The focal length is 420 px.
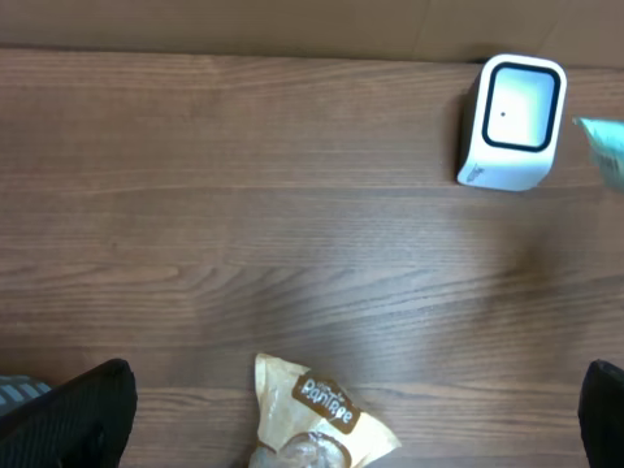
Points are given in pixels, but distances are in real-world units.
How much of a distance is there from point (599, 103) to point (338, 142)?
0.328 meters

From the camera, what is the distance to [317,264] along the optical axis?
1.516 feet

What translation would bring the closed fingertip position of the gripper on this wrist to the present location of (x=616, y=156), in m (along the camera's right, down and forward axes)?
(0.205, -0.088, 0.179)

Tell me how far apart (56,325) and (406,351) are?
14.40 inches

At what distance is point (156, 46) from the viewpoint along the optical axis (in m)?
0.515

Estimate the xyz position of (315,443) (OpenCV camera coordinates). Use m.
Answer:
(0.004, 0.189, 0.379)

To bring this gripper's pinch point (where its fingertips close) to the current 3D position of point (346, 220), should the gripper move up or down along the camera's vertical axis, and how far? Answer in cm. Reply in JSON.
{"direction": "up", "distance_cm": 4.9}

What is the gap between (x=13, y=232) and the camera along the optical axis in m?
0.484

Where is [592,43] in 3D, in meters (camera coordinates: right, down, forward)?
(0.323, -0.220, 0.454)

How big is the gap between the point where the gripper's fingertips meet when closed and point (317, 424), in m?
0.317

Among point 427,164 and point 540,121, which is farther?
point 427,164

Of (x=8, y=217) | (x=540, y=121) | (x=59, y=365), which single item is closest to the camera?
(x=540, y=121)

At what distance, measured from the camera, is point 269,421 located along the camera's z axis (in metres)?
0.391

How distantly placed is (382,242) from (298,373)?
16.5cm

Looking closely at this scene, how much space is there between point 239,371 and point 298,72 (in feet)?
1.139

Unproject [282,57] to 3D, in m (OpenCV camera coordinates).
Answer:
(-0.034, -0.212, 0.514)

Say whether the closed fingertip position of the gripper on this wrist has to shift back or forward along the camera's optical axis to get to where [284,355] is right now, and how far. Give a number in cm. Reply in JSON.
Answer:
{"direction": "forward", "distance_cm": 34.9}

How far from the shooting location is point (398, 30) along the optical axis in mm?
461

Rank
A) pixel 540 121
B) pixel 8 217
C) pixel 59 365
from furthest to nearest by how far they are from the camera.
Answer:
pixel 8 217 → pixel 59 365 → pixel 540 121

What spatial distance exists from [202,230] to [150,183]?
81 mm

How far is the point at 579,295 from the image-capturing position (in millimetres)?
442

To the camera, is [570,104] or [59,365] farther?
[570,104]

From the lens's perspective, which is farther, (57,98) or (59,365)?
(57,98)

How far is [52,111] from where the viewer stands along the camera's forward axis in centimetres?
51.1

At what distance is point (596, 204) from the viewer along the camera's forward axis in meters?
0.462

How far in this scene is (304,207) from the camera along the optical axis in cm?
47.6

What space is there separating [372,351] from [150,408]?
0.233 metres
